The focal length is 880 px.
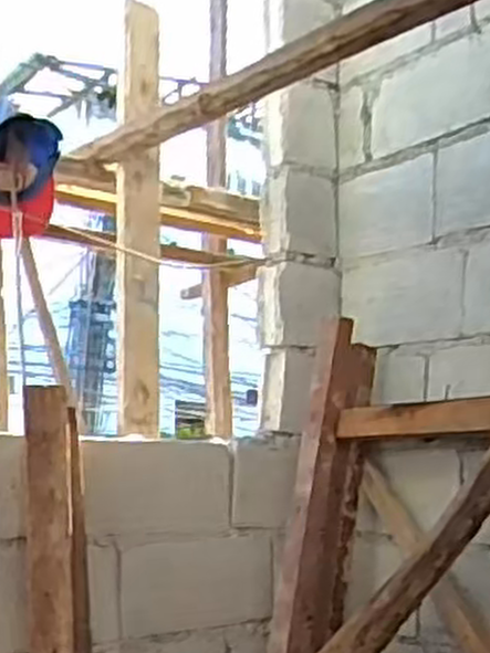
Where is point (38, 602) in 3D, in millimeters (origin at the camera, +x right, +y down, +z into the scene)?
(-363, 485, 1514)

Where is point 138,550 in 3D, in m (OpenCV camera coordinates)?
(-0.234, 0.495, 1.905)

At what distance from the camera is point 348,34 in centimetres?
160.2

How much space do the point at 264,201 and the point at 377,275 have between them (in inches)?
14.21

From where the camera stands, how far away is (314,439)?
75.55 inches

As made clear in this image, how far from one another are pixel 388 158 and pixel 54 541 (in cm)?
121.8

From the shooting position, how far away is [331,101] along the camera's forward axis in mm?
2329

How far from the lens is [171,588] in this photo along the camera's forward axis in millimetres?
1910

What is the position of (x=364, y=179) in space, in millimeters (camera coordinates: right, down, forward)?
(298, -348, 2253)

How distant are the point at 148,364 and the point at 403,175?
0.758 m

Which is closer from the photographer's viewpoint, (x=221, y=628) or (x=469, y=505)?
(x=469, y=505)

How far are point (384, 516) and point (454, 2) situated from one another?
3.411 ft

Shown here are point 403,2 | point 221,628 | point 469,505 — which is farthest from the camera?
point 221,628

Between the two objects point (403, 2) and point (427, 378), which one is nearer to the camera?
point (403, 2)

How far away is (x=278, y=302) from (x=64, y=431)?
2.223 feet

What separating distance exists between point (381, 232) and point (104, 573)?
1.021m

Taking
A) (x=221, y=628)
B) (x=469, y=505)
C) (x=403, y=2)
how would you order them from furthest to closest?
(x=221, y=628) > (x=403, y=2) > (x=469, y=505)

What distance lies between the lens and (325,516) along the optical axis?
1942 millimetres

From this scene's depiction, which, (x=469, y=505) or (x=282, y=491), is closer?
(x=469, y=505)

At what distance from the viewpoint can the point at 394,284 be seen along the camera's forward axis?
2.111m

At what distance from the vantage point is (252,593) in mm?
1989

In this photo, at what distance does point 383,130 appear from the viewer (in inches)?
88.55

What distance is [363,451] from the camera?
1.973 meters
